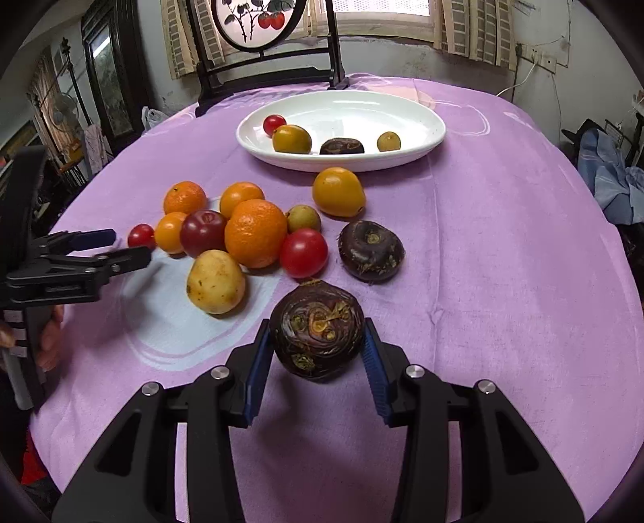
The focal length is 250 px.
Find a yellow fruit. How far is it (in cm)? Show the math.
Pixel: (338, 195)
Endpoints: (312, 192), (364, 192)
Apparent size = 364 - 312 = 52 px
Physical size ≈ 3.8 cm
Distance = focal length * physical size / apparent size = 250 * 3.8 / 52 = 18.3 cm
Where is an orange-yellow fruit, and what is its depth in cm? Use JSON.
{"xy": [256, 227], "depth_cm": 14.4}
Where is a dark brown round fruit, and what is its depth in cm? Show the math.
Pixel: (316, 324)
Endpoints: (278, 357), (356, 300)
Apparent size = sqrt((356 - 278)^2 + (357 - 300)^2) = 97 px
Physical size ≈ 4.4 cm
Distance = focal length * physical size / apparent size = 250 * 4.4 / 97 = 11.3 cm
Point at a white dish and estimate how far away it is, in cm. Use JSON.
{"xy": [361, 115], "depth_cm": 31.6}
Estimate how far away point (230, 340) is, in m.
0.138
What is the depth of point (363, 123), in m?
0.301
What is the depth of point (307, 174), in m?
0.235
